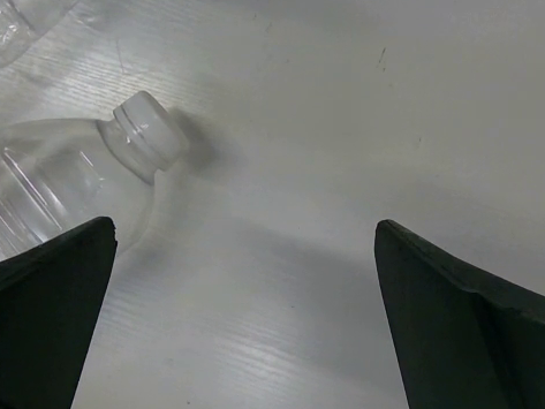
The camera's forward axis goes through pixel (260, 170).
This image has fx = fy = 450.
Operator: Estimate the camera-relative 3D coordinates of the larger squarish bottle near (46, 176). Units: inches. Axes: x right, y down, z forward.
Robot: (-3.9, 0.1, 8.1)
